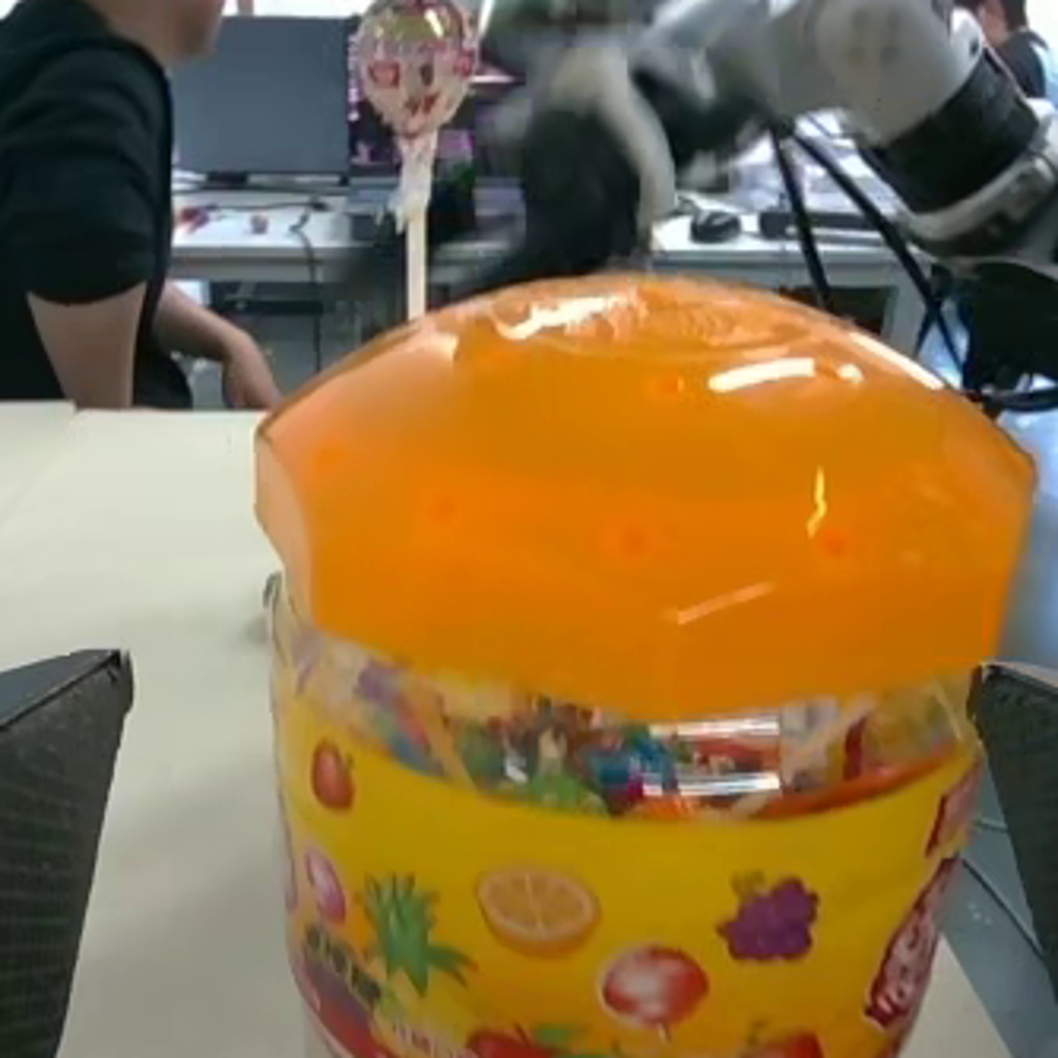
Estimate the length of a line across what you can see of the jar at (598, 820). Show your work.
True span: about 11.4 cm
Opposite edges: (283, 820), (964, 820)
Span in the image = 964 - 283 = 681 px
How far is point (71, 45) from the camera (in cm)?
102.4
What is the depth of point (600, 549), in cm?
17.2
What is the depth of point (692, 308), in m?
0.211
